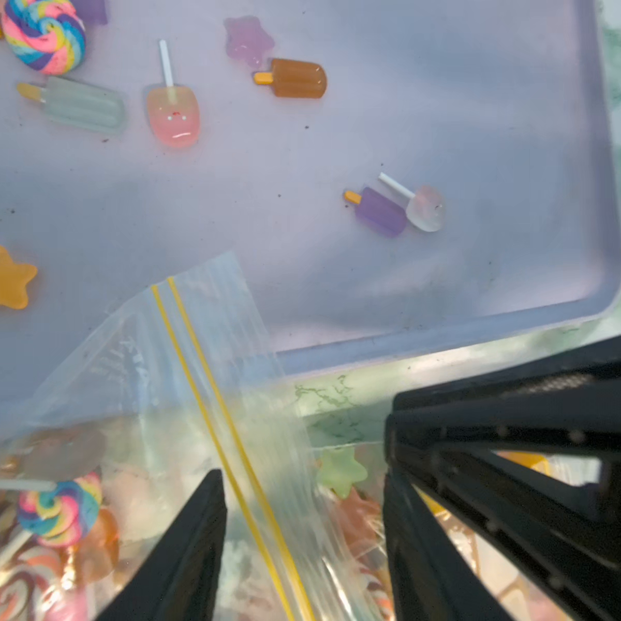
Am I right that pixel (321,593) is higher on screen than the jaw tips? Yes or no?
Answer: No.
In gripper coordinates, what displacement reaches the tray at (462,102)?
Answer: Right: 9.2 cm / up: 8.9 cm / forward: 15.8 cm.
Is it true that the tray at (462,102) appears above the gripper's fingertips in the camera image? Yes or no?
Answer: Yes.
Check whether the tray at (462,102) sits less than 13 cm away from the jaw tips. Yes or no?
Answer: No.
